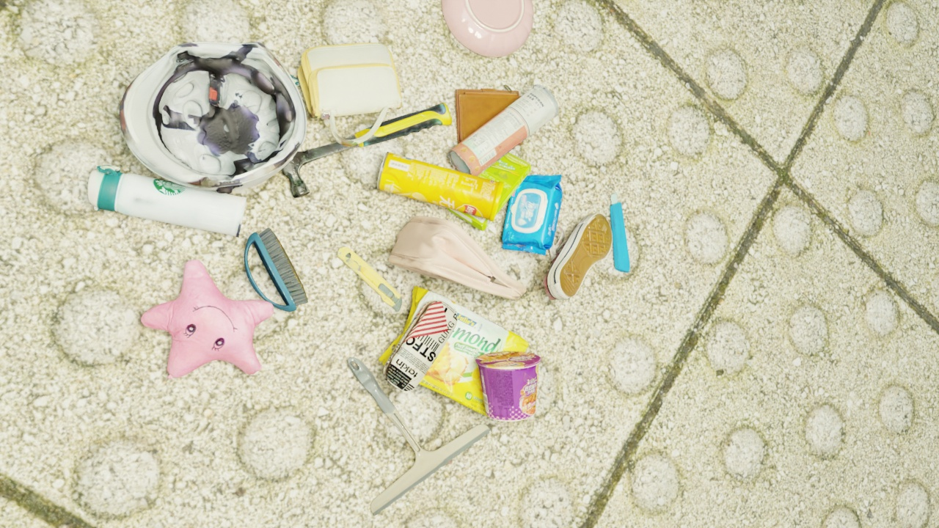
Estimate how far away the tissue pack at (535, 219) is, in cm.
125.6
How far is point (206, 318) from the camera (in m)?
1.016
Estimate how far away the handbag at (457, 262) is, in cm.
116.1
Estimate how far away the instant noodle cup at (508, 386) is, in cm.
113.8
